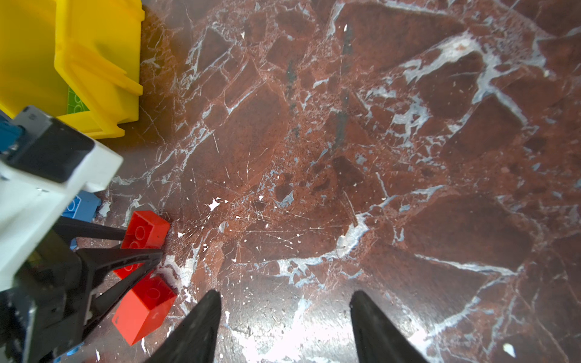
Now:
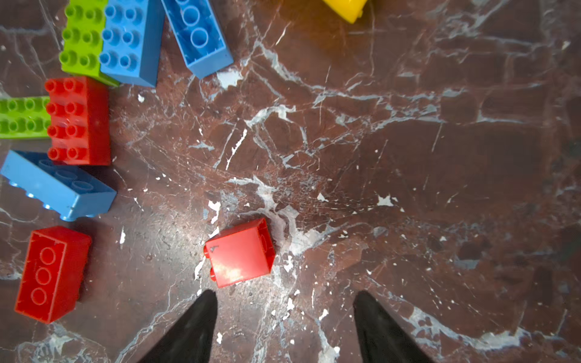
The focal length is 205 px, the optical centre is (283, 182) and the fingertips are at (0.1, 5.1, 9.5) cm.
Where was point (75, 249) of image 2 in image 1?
out of view
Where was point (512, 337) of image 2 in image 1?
[358, 226]
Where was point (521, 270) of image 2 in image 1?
[323, 173]
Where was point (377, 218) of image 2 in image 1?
[216, 219]
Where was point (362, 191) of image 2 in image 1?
[198, 210]
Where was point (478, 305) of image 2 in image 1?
[316, 223]
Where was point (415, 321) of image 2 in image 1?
[285, 271]
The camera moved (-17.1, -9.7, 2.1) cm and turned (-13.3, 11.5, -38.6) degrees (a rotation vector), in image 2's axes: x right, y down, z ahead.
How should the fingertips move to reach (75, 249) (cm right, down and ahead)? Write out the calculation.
In image 1: out of view, so can't triangulate
Depth ≈ 16.7 cm
Right of the camera ≈ -17.0 cm
Down from the camera ≈ 5.1 cm
Offset = (right, down, depth) - fingertips = (-17.0, 5.1, 16.7) - (0.1, 5.1, 9.5) = (-17.1, 0.0, 7.2) cm
Is that point where the fingertips would close? no
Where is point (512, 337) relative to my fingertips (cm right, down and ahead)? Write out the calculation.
In image 1: (358, 226)
Lens distortion: small
Without the rotation = (358, 226) rotated by (13.3, -11.5, 38.6) degrees = (290, 202)
Disparity in x = 290 - 512 = -222 px
Pixels from centre = 290 - 283 = 7 px
Depth = (focal length × move right - pixels from centre × move ahead) / disparity = (205 × (-17.1) - 7 × 2.1) / (-222) = (-3505.5 - 14.7) / (-222) = -3520.2 / (-222) = 15.9 cm
Right of the camera ≈ 17.8 cm
Down from the camera ≈ 11.3 cm
Offset = (right, down, depth) - fingertips = (17.8, 11.3, 15.9) - (0.1, 5.1, 9.5) = (17.7, 6.2, 6.4) cm
Is that point where the fingertips would close? no
